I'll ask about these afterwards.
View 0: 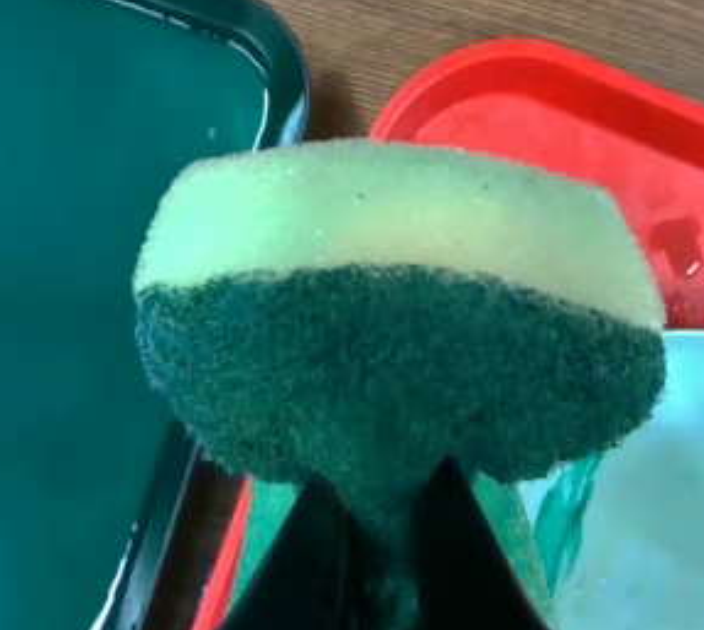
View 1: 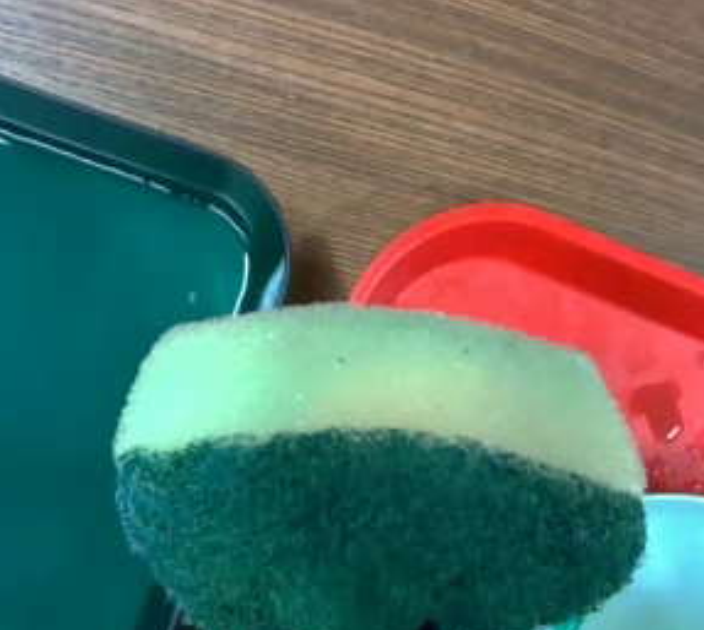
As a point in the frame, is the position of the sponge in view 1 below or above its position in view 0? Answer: Below
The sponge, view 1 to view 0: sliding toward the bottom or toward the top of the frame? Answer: Toward the top
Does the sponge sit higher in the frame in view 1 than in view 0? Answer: No
